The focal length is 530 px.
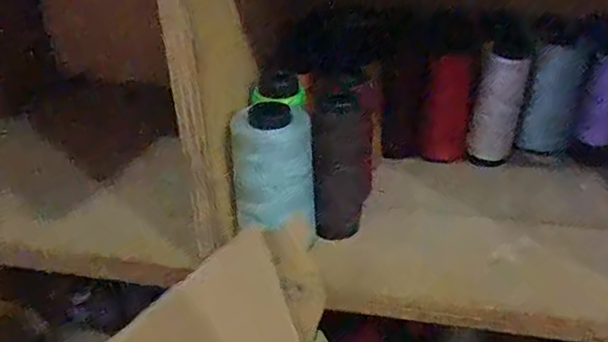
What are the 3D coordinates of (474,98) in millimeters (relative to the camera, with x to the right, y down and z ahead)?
(157, -67, 491)

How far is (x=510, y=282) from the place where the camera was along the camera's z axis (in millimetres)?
394

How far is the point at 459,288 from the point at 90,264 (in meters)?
0.286

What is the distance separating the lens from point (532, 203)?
458mm

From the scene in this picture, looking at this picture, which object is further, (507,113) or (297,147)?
(507,113)

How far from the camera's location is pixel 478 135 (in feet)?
1.667

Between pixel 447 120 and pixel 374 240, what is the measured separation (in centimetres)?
15.4

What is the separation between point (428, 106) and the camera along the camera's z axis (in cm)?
51.0

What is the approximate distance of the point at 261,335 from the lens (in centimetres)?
36.1

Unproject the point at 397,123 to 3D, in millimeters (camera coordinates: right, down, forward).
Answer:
(92, -47, 526)

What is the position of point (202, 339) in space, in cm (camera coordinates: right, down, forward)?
(-6.3, 10.4, 33.2)

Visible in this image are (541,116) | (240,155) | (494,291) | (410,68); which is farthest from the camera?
(410,68)

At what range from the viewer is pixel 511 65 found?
0.442 meters

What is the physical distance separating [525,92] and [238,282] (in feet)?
0.934

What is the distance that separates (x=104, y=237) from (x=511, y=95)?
0.362 meters

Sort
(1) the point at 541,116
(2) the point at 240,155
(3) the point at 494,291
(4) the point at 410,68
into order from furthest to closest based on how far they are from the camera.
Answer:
(4) the point at 410,68
(1) the point at 541,116
(3) the point at 494,291
(2) the point at 240,155

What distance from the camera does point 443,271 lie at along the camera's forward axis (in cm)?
41.3

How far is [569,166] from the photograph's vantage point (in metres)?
0.460

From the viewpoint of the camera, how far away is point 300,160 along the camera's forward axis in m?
0.374

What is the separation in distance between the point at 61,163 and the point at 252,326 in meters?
0.295

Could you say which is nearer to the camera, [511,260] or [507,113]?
[511,260]

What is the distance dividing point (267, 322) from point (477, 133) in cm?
27.3

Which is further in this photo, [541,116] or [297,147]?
[541,116]
